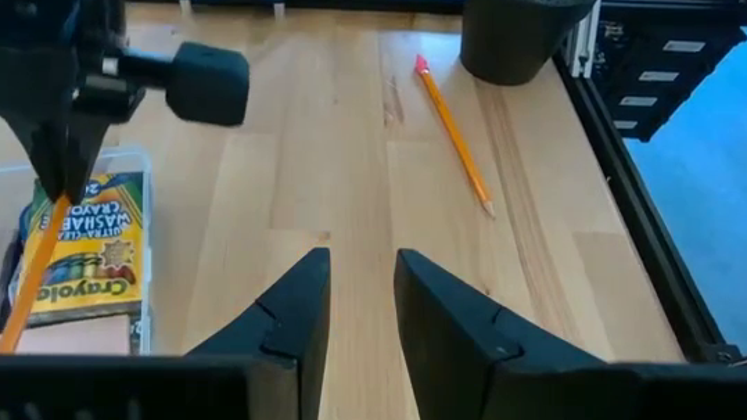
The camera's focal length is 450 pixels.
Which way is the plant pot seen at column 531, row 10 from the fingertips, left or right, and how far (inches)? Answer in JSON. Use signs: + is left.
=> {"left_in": -6.3}
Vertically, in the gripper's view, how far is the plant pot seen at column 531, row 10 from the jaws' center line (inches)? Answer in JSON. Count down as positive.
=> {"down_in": -2.9}
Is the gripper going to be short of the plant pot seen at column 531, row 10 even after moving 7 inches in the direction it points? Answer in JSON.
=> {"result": true}
